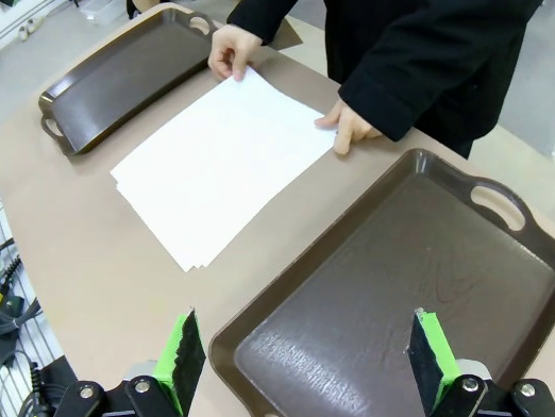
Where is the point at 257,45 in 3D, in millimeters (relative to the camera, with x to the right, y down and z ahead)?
(-37, -279, 620)

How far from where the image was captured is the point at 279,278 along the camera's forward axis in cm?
42.9

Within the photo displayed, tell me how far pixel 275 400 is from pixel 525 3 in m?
0.539

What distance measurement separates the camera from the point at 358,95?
0.485m

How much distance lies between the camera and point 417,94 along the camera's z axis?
45.3 cm

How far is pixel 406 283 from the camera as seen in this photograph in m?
0.427

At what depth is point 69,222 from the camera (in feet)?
1.846

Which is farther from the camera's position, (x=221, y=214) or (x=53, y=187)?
(x=53, y=187)

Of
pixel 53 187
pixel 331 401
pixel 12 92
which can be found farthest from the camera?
pixel 12 92

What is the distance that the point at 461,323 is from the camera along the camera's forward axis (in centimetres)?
38.9

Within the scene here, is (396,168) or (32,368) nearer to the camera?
(396,168)

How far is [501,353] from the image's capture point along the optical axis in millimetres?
361

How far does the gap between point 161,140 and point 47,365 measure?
18.33 inches

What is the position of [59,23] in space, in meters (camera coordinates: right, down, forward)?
(-2.201, -1.810, 3.077)

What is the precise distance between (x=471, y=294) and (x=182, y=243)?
0.376 metres

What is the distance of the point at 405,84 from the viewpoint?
45.0 cm

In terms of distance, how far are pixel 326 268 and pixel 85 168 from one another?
0.453 m

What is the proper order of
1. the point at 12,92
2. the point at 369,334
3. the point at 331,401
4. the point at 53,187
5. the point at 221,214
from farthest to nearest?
the point at 12,92
the point at 53,187
the point at 221,214
the point at 369,334
the point at 331,401

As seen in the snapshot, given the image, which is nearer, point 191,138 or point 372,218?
point 372,218

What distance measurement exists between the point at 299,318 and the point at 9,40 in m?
4.483

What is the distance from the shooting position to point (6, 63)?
9.531 ft

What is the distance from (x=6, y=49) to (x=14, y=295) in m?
3.857

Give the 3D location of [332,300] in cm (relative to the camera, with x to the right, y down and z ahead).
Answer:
(6.2, 10.6, 43.2)
